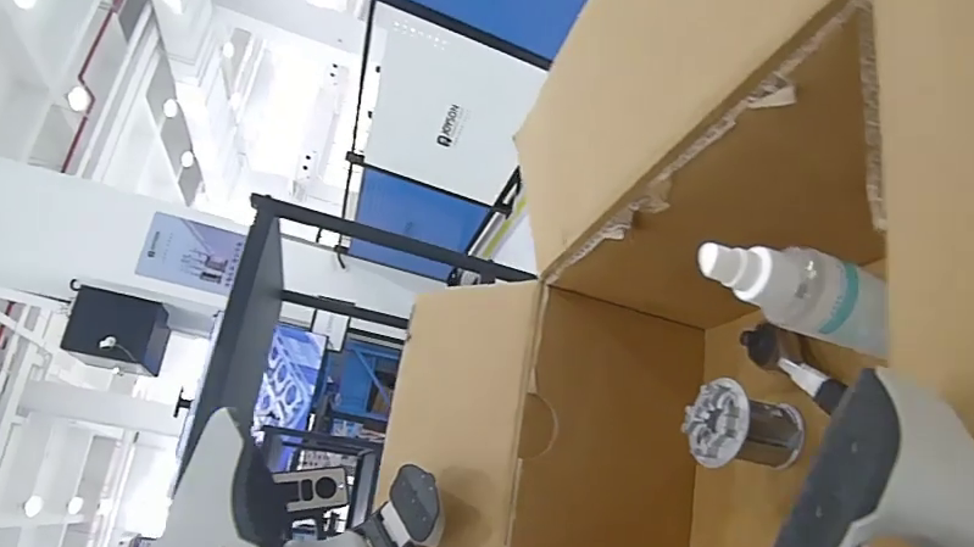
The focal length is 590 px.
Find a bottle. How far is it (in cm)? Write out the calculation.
Pixel: (810, 292)
Edges: (784, 328), (810, 249)
Apparent span = sqrt((810 - 784)**2 + (328 - 249)**2) = 83 px
True span ~ 3.8 cm
Depth = focal length * true span / apparent span = 590 * 3.8 / 83 = 27.0 cm
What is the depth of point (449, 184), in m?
3.258
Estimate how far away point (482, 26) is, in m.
2.406
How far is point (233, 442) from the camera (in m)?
0.103
